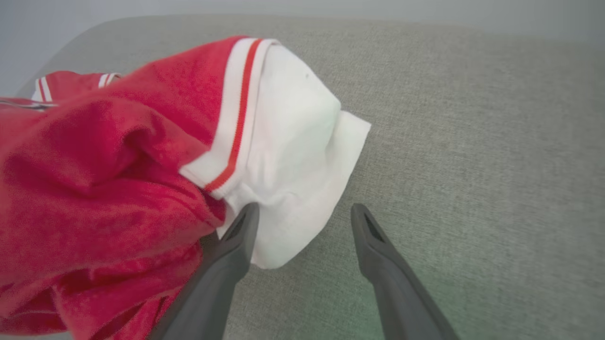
1. From point <488, 325>, how far is point <333, 312>, in centimeters? Number only.
7.3
2. Say which is nearer to the lens: point <488, 325> or point <377, 172>.
point <488, 325>
3. If I'm looking through this camera, how far away is point <283, 272>, in centimeters? Number only.
13.3
